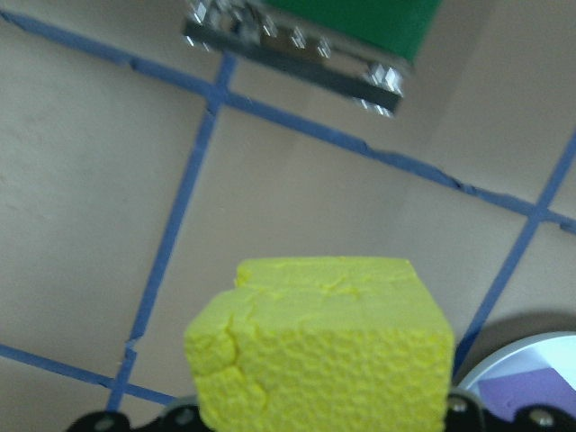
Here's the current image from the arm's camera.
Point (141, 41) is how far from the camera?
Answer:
I'd say 26.8 centimeters.
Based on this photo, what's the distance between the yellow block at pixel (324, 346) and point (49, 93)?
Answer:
approx 27.3 centimeters
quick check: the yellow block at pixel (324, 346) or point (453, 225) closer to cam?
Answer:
The yellow block at pixel (324, 346) is in front.
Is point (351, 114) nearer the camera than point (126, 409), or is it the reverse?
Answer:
Looks like point (351, 114).
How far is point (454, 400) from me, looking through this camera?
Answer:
11.4 centimeters, roughly.
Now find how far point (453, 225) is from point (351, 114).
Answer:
I'd say 10.9 centimeters.
